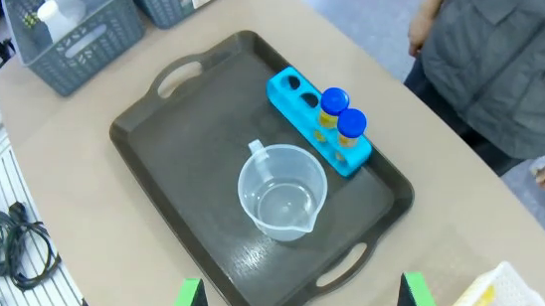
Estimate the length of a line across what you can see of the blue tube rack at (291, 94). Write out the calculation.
True size ≈ 17.3 cm
Edges: (273, 76), (361, 164)
Size in pixels = √((361 − 273)² + (164 − 76)²) = 124 px
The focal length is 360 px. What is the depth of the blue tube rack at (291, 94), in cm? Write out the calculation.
Distance = focal length × true size ÷ size in pixels = 360 × 17.3 ÷ 124 = 50.2 cm
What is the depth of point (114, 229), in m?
0.486
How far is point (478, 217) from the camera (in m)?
0.489
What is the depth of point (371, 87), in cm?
55.6
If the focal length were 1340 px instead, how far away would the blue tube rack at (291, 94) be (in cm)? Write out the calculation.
Distance = focal length × true size ÷ size in pixels = 1340 × 17.3 ÷ 124 = 187.0 cm
